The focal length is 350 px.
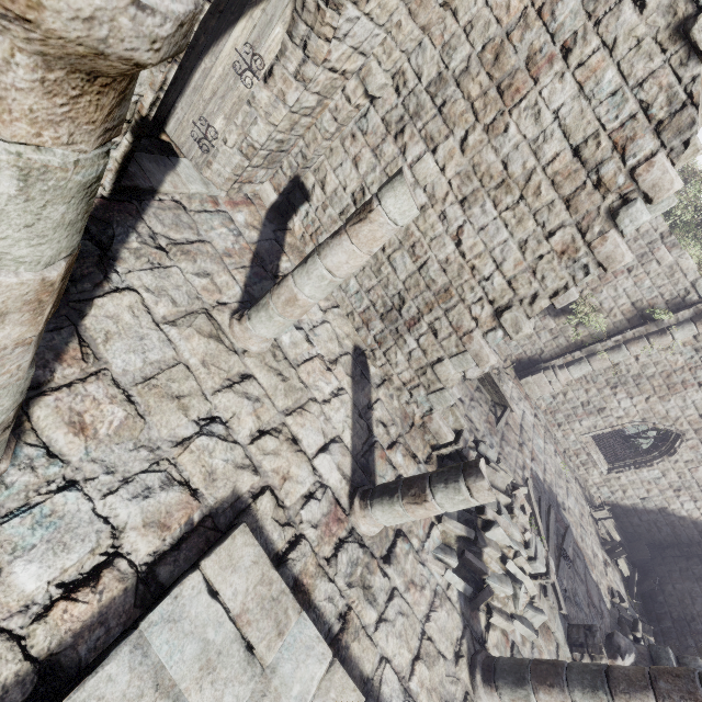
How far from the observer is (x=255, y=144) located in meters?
6.00

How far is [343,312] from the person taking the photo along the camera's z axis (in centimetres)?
792

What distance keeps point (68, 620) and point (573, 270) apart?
7389 mm

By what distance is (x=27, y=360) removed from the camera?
67.2 inches

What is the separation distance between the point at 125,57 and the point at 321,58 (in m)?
5.73

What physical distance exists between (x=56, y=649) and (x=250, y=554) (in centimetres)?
164

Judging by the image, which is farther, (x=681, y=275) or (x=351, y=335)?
(x=681, y=275)

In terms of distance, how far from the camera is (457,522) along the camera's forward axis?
22.5 ft

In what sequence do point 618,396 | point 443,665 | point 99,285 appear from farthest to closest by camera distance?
point 618,396 > point 443,665 > point 99,285

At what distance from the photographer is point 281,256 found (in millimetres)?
7215

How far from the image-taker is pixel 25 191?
908mm

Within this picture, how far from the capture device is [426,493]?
477 centimetres

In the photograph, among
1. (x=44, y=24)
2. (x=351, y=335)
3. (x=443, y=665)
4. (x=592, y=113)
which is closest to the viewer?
(x=44, y=24)

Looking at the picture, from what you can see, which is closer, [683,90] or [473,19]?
[683,90]

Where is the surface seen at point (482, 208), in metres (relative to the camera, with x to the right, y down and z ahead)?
(2.22, -2.41, 5.95)

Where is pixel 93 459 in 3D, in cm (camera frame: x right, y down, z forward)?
(-259, 109, 354)

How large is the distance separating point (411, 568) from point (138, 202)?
24.0 feet

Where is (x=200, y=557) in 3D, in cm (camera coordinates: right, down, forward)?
(-159, 218, 370)

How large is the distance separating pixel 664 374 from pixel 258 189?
15.8 m

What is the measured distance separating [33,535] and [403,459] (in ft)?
18.4

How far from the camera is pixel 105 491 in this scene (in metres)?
3.48

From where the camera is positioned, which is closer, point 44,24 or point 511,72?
point 44,24

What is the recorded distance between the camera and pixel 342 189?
22.8 ft
